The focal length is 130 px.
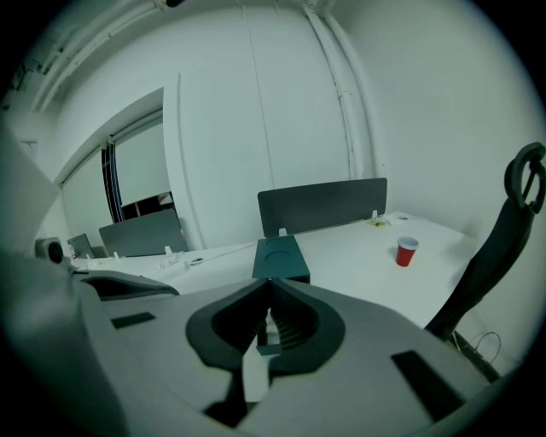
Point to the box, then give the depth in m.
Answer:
(281, 259), 0.387 m

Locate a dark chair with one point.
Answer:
[503, 248]

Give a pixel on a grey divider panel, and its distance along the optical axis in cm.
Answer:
(323, 206), 64.5 cm

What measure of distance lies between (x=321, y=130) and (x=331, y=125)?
0.084m

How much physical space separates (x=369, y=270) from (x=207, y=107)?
41.10 inches

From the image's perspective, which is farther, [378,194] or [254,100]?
[378,194]

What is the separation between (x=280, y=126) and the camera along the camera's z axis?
626 millimetres

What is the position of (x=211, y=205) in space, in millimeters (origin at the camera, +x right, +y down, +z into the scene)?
(-342, -64, 678)

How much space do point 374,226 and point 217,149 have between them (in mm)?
954

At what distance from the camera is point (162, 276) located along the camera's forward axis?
0.406 metres

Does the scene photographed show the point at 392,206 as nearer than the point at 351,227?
No

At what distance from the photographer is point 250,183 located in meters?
0.682

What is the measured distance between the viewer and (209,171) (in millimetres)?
634

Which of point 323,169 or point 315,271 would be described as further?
point 323,169

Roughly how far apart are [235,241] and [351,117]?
1.026 metres

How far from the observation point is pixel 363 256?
0.417 meters

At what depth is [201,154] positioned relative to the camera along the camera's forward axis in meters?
0.604

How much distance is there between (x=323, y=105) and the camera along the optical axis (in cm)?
61.8

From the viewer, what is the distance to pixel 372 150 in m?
0.694

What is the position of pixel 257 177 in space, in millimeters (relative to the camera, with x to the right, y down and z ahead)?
(-84, -215, 679)
